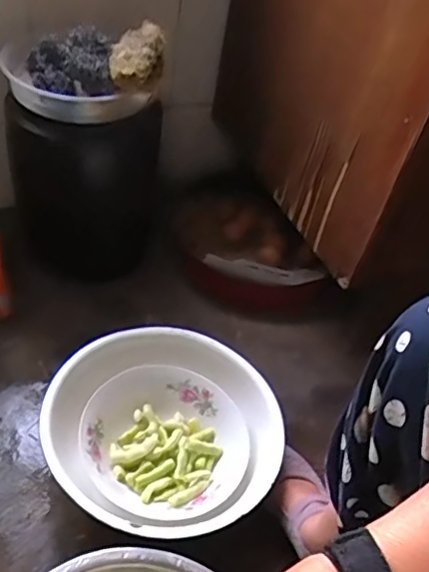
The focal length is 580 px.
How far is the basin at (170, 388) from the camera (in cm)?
75.2
